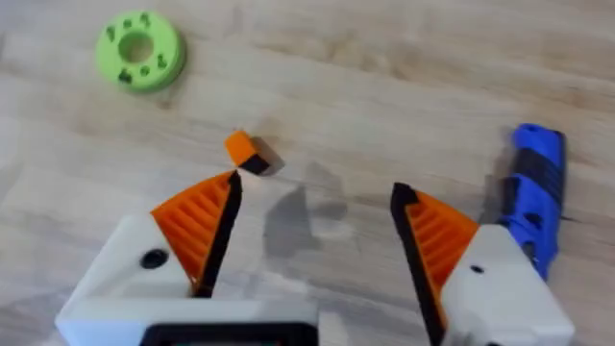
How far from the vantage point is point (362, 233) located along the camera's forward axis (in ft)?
1.140

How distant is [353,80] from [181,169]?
0.661 feet

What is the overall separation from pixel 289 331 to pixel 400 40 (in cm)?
34.2

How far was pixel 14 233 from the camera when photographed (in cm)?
35.9

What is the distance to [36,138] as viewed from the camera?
37.2 centimetres

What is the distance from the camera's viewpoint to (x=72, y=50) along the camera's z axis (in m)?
0.386

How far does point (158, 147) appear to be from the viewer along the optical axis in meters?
0.366

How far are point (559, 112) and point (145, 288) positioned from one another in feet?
1.322

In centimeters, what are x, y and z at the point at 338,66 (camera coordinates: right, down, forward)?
(2.9, -10.7, 37.3)

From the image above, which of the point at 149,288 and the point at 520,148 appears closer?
the point at 149,288

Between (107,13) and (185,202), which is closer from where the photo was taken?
(185,202)

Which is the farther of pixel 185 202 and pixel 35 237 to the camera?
pixel 35 237

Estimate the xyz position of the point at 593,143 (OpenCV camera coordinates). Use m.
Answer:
(0.283, -0.024, 0.353)

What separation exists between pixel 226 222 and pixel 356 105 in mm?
234

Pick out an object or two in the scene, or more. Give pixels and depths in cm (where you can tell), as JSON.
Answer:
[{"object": "lime-green ring", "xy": [140, 50]}, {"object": "blue screwdriver", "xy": [533, 193], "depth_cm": 31.2}, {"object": "small orange ribbed wedge", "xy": [248, 155], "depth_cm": 31.5}]

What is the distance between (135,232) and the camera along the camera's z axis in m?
0.148

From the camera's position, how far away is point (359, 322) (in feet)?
1.103

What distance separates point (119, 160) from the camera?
365mm
